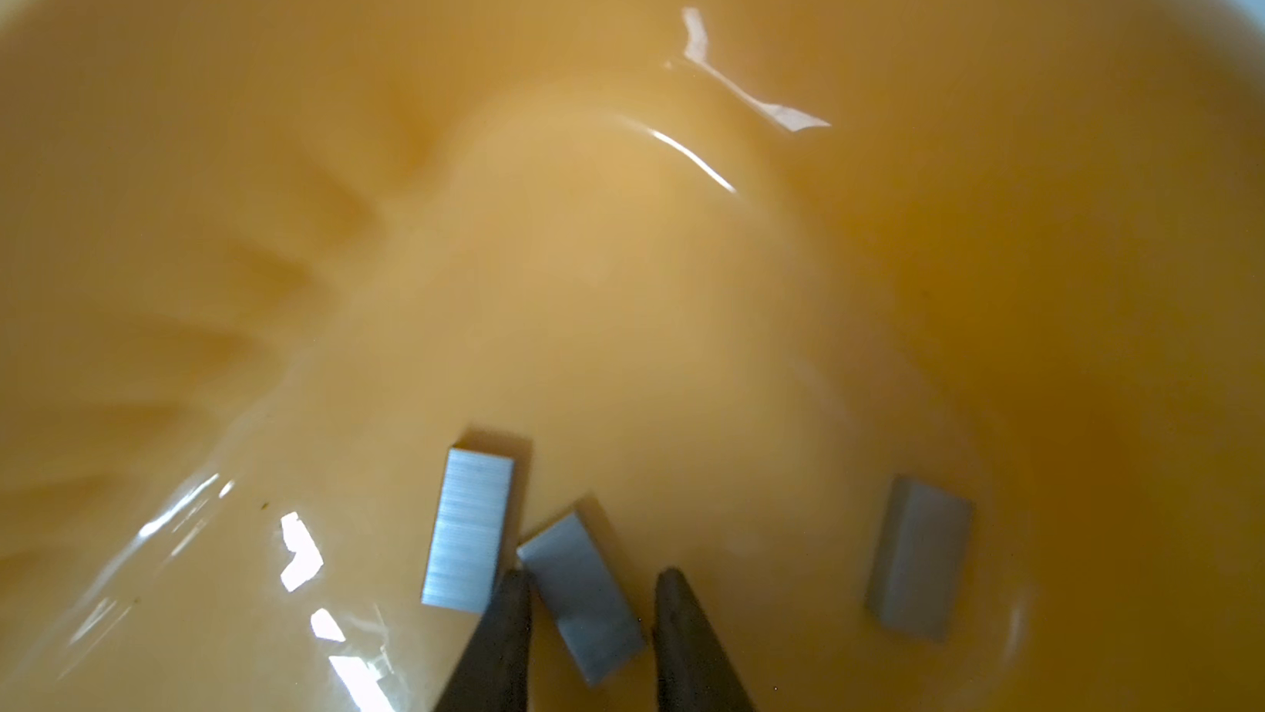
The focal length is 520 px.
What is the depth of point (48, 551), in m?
0.088
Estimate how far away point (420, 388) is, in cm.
10.3
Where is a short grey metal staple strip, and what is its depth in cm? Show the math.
Pixel: (583, 605)
Endpoints: (553, 615), (615, 582)
Span in the image = sqrt((615 - 553)**2 + (615 - 582)**2) = 70 px
Actual span ~ 1.3 cm
Depth = focal length * actual span / span in the image = 520 * 1.3 / 70 = 9.7 cm
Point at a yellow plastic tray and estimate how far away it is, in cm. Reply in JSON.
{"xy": [579, 83], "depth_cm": 10.4}
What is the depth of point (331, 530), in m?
0.100
